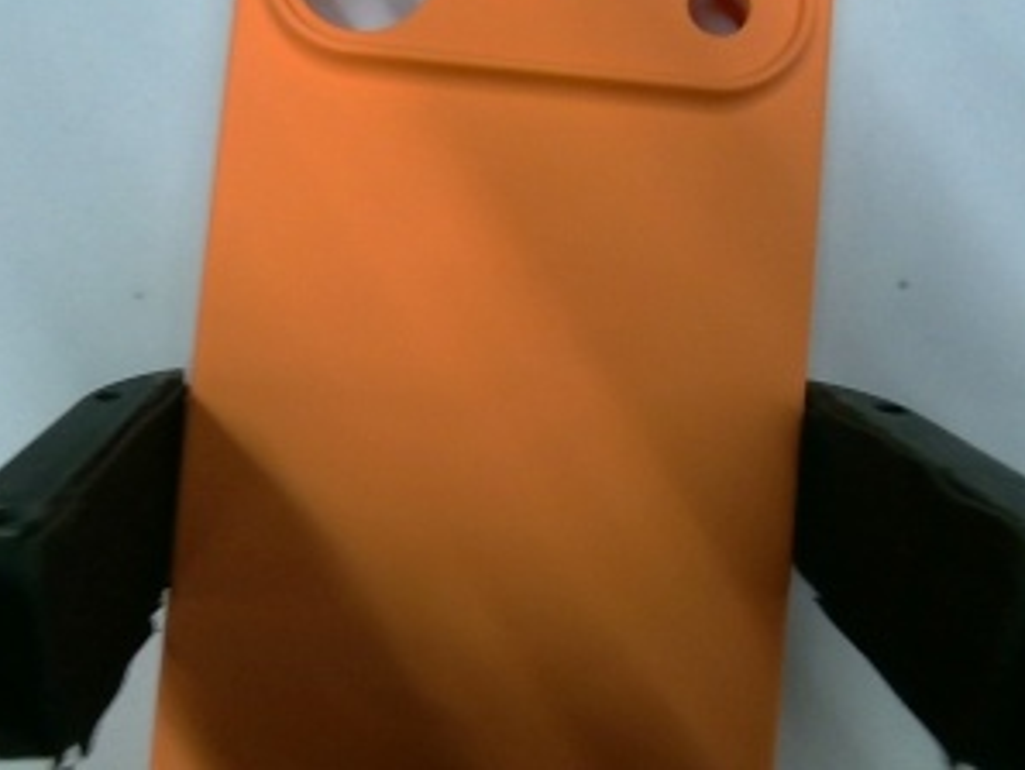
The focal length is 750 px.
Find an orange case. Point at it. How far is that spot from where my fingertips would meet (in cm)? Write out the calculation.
Where the fingertips would meet: at (467, 401), depth ~ 11.2 cm
Orange case: at (497, 386), depth ~ 8.1 cm
Forward = object depth - fingertip depth = 8.1 - 11.2 = -3.1 cm
Right of the fingertips ~ 0.1 cm
Down from the fingertips ~ -0.3 cm
Distance = sqrt(forward**2 + right**2 + down**2) = sqrt((-3.1)**2 + 0.1**2 + (-0.3)**2) = 3.1 cm
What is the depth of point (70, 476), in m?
0.065
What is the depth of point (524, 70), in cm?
8.1
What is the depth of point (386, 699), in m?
0.080
